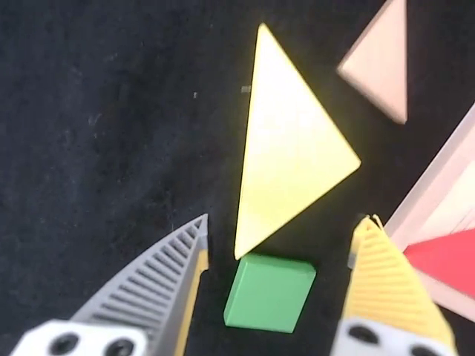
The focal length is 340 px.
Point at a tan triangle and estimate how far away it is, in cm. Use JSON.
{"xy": [381, 63], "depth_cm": 13.0}
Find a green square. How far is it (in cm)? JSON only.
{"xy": [269, 291], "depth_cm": 15.1}
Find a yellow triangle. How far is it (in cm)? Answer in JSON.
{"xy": [294, 147], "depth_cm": 13.5}
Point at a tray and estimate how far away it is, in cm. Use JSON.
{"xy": [438, 212], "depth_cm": 15.1}
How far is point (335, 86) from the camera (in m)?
0.132
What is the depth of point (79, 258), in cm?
15.3
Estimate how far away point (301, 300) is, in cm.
15.4
